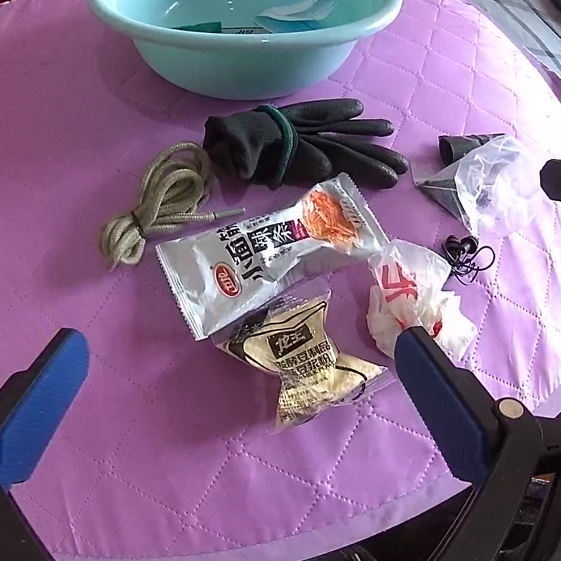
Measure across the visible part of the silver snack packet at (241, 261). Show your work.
Real size ≈ 14.1 cm
Edges: (174, 295), (365, 202)
Size in pixels = sqrt((365 - 174)^2 + (295 - 202)^2) = 212 px
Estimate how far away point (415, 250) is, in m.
0.201
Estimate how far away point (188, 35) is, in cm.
20.4
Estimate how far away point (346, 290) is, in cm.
23.6
